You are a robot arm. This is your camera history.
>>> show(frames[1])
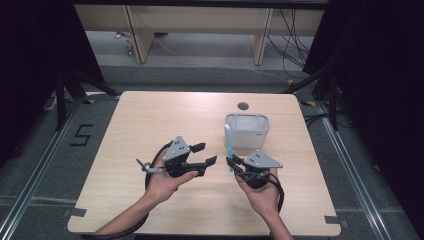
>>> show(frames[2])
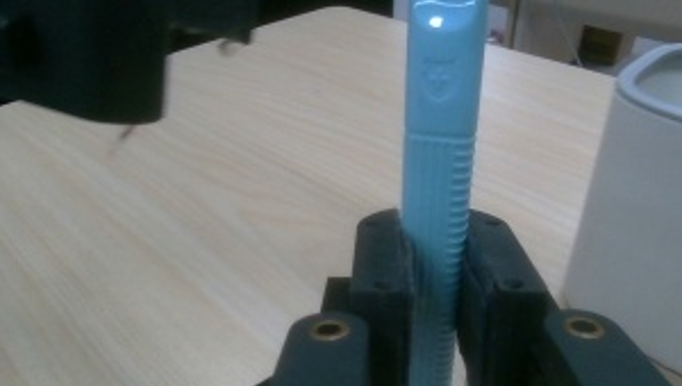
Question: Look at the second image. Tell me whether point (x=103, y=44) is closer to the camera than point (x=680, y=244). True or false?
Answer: True.

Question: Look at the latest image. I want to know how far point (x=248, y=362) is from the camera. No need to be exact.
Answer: About 220 mm from the camera.

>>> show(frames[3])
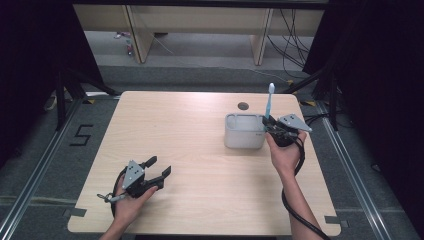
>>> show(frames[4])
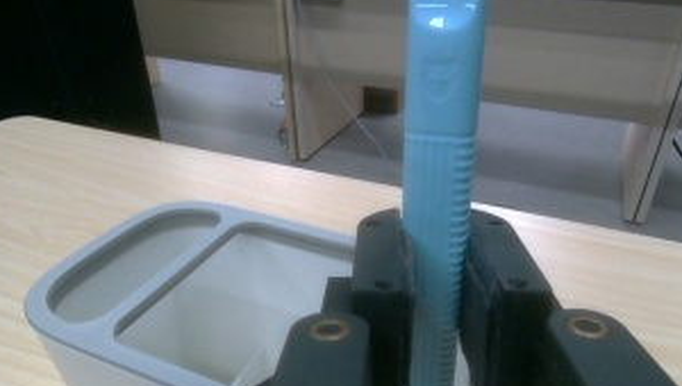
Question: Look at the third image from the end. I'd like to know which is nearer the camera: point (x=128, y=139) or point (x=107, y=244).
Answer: Point (x=107, y=244) is nearer the lens.

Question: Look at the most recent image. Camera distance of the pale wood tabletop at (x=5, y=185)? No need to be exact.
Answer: Roughly 459 mm from the viewpoint.

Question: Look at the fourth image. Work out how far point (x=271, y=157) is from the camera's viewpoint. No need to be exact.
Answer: It's about 1876 mm away.

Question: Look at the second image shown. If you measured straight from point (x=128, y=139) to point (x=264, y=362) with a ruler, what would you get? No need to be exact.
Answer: Straight line: 242 mm.

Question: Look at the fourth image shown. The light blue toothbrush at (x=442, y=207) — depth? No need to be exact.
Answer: Around 82 mm.

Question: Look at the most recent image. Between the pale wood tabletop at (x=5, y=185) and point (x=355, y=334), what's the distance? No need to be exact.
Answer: I'd say 491 mm.

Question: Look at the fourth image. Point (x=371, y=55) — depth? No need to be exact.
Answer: The camera is 1538 mm from point (x=371, y=55).

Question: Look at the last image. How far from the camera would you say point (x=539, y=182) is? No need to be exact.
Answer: 1671 mm or so.

